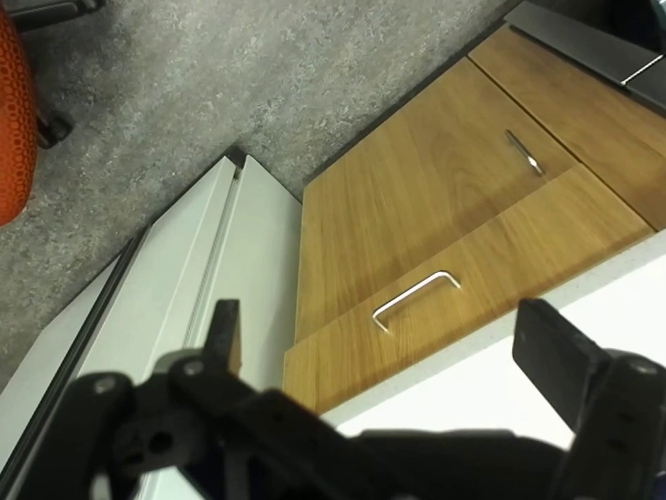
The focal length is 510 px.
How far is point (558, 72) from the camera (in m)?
0.736
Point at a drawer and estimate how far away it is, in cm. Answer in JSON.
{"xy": [571, 224], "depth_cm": 51.2}
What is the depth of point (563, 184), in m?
0.557
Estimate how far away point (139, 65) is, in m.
1.233
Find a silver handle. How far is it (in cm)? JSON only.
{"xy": [414, 289], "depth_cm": 62.7}
